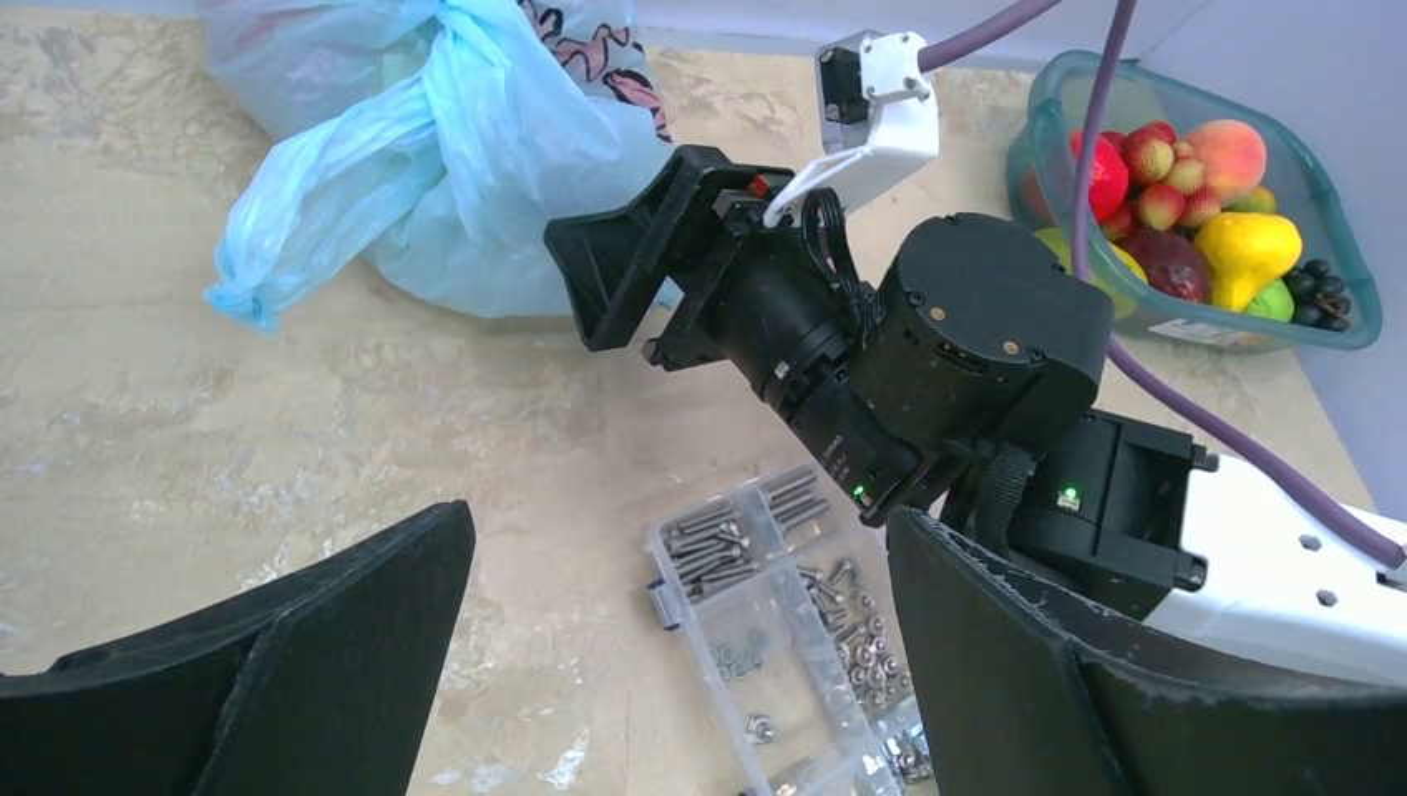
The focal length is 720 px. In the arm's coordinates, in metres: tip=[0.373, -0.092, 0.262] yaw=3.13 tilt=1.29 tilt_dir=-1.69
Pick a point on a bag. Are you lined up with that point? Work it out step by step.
Bag: at (422, 183)
Spot straight below the gripper: (526, 641)
Error right in the image ≈ -0.079 m
Error up in the image ≈ 0.183 m
Image right, in the arm's axes = (cos(yaw), sin(yaw)) = (cos(3.13), sin(3.13)) = (-1.000, 0.012)
Image up, in the arm's axes = (-sin(yaw), cos(yaw)) = (-0.012, -1.000)
Move = error right · image right + error up · image up = -0.079 · (-1.000, 0.012) + 0.183 · (-0.012, -1.000) = (0.077, -0.184) m
Target = tip + move = (0.373, -0.092) + (0.077, -0.184) = (0.450, -0.276) m
Length of the move = √(0.077² + (-0.184)²) = 0.199 m
Lined up (within 0.02 m)? 0.199 ≥ 0.02, so no
